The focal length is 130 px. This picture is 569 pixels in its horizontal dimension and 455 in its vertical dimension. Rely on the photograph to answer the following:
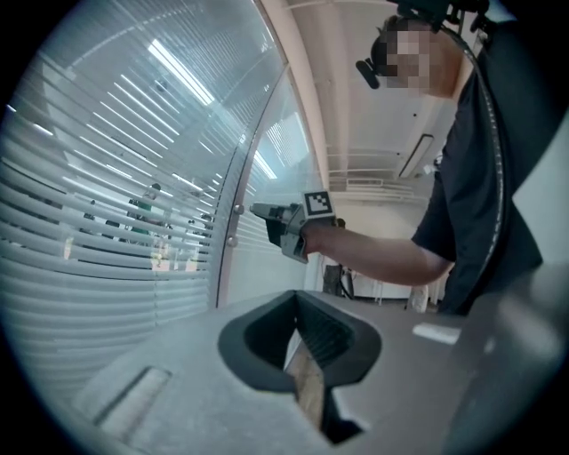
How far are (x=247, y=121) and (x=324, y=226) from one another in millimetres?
496

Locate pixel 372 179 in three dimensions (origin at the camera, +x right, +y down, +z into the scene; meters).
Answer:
(2.244, -1.183, 3.065)

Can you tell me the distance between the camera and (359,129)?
225.8 centimetres

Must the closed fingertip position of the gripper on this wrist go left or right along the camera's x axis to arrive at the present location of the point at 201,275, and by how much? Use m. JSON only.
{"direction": "left", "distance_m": 0.239}

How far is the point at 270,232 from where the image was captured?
1.108 feet

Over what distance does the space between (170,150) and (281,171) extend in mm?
601

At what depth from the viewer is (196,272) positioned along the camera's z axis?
301 millimetres

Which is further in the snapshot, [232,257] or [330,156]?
[330,156]

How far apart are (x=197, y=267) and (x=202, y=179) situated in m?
0.235

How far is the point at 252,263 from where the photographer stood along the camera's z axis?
536 millimetres

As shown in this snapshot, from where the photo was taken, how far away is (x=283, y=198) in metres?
0.812

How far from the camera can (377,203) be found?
11.833 ft

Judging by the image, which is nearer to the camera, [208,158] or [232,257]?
[208,158]

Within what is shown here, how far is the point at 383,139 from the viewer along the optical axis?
7.455 feet

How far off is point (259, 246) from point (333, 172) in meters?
3.850

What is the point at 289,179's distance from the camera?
0.888 metres

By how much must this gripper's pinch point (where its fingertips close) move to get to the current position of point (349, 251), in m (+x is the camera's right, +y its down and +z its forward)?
(0.118, 0.001, 0.143)

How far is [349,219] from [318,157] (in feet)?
8.124

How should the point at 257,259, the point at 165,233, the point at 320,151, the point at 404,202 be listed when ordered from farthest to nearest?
the point at 404,202, the point at 320,151, the point at 257,259, the point at 165,233

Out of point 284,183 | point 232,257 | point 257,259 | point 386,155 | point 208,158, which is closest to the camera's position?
point 208,158

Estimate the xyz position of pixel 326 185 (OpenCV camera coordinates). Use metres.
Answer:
(1.002, -1.007, 3.236)

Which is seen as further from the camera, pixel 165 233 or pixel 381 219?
pixel 381 219

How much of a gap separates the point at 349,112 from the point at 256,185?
9.135 feet

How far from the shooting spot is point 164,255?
0.231m

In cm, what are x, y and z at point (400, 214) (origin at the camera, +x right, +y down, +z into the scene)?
(333.8, -31.0, 325.8)

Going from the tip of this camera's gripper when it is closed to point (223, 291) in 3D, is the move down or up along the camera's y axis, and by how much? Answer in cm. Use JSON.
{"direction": "down", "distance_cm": 14.7}

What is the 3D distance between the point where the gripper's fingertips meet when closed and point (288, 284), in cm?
92.8
